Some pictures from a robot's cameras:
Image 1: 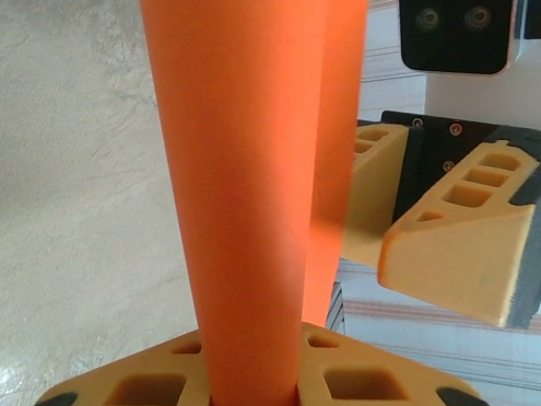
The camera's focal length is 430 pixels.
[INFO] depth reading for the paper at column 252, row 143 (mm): 47
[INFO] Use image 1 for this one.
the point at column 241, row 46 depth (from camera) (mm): 43
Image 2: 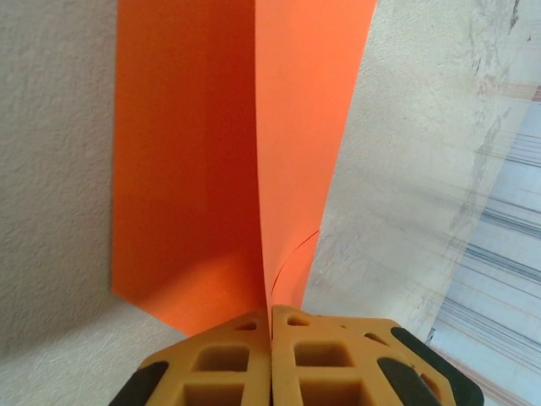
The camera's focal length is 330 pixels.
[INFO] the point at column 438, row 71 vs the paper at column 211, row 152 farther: point at column 438, row 71
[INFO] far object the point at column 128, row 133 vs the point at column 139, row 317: point at column 139, row 317
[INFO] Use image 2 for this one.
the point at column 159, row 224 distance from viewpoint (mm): 78
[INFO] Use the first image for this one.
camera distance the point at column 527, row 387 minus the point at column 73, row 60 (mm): 479
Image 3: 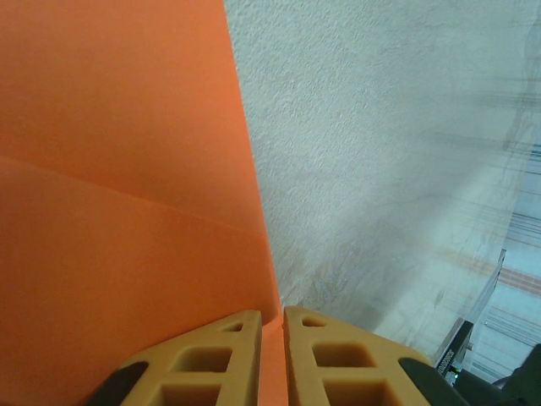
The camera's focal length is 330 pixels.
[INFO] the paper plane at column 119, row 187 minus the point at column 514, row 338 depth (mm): -545
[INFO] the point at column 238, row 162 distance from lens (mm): 75
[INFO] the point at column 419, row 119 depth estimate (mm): 144
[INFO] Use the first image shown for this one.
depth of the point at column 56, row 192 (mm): 231
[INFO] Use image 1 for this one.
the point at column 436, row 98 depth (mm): 176
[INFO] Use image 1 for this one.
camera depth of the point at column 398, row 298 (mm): 778
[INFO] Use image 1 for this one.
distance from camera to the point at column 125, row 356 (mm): 284
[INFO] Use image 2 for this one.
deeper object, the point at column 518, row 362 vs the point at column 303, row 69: point at column 518, row 362
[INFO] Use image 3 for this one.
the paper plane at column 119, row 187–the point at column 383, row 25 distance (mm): 95
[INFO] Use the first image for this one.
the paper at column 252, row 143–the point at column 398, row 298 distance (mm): 785
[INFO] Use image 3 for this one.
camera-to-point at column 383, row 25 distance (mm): 104
